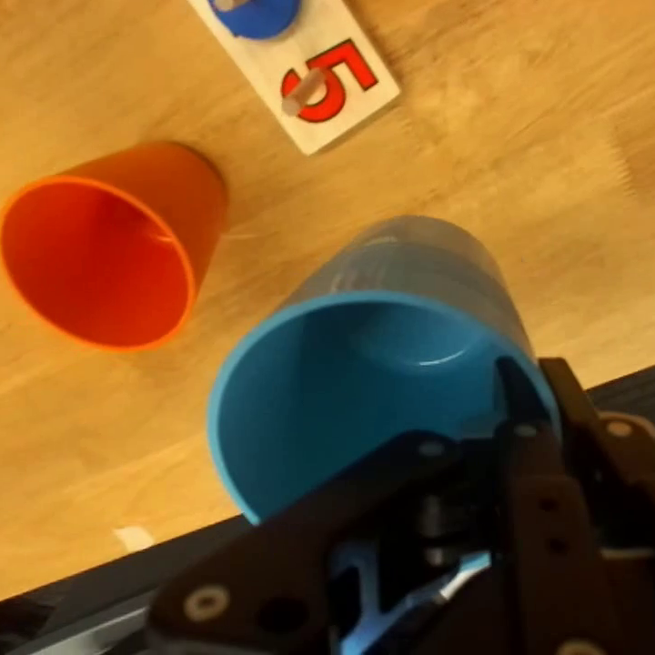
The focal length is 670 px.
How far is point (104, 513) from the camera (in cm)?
46.7
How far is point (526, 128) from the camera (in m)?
0.307
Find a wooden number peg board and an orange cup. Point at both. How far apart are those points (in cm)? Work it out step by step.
Wooden number peg board: pixel (324, 42), depth ≈ 28.3 cm
Orange cup: pixel (110, 226), depth ≈ 32.6 cm
Gap across the image ≈ 13.1 cm
Depth gap = 32.6 − 28.3 = 4.3 cm
Total distance = √(gap across the image² + depth gap²) = √(13.1² + 4.3²) = 13.8 cm
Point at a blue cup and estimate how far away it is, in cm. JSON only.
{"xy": [365, 365], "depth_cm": 22.8}
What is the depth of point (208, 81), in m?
0.304
